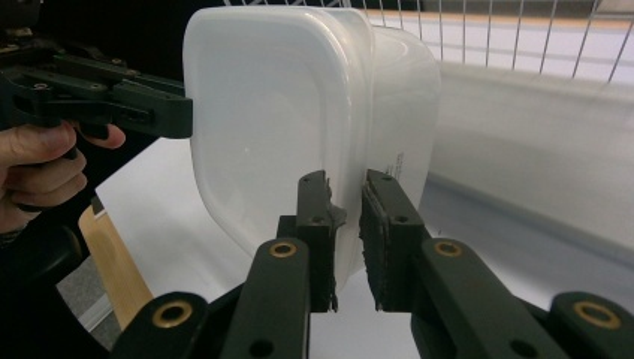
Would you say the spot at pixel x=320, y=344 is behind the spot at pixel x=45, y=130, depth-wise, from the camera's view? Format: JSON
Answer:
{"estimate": true}
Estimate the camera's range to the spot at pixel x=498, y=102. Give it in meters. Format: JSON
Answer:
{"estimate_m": 0.301}
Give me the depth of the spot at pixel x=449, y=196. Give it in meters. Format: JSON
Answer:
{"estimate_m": 0.271}
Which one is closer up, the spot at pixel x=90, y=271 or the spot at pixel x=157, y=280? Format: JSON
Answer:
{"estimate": "spot at pixel x=157, y=280"}
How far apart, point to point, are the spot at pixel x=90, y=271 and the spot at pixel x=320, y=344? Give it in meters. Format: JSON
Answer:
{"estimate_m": 1.529}
